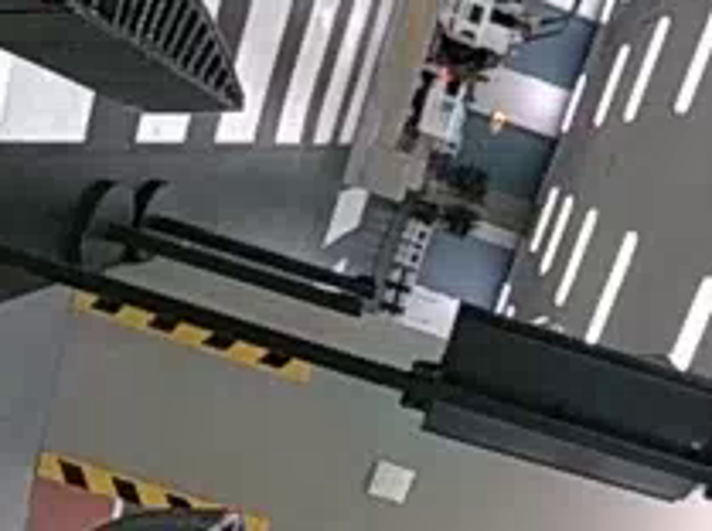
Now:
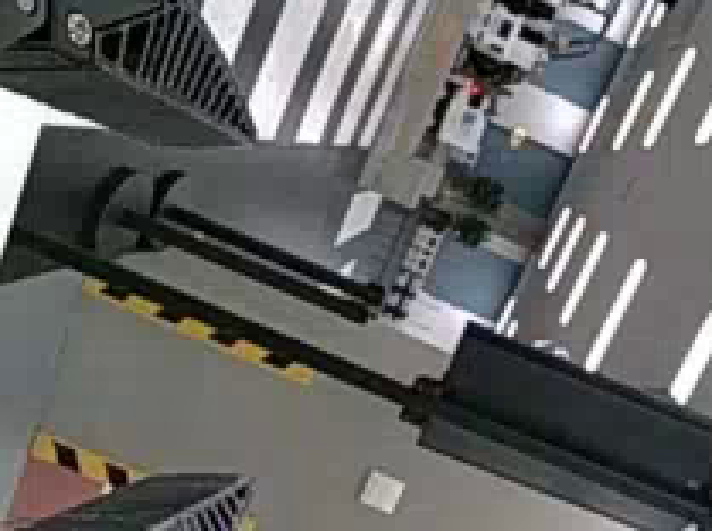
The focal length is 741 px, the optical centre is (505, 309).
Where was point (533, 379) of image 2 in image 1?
[530, 355]
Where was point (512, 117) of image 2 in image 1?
[491, 102]
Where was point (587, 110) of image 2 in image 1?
[566, 89]
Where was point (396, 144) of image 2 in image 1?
[377, 139]
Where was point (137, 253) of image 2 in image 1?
[125, 265]
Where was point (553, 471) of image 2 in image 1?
[558, 444]
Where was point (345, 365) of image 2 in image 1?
[342, 356]
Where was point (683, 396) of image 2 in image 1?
[683, 362]
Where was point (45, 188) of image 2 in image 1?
[26, 206]
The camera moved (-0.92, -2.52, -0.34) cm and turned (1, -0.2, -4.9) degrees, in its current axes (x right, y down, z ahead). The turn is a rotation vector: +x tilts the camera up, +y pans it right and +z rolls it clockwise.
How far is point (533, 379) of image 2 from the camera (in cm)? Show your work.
Same point in image 1: (530, 355)
Lens distortion: small
Corrected for the turn = (530, 355) rotated by (-1, 0.2, 4.9) degrees = (528, 370)
Parallax in y = 370 - 379 = -9 px, too small to triangulate
Depth ≈ 177.1 cm
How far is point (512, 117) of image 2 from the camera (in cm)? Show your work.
Same point in image 1: (491, 102)
Lens distortion: small
Corrected for the turn = (491, 102) rotated by (-1, 0.2, 4.9) degrees = (511, 116)
Parallax in x = 511 - 512 = -1 px, too small to triangulate
Depth ≈ 1066.6 cm
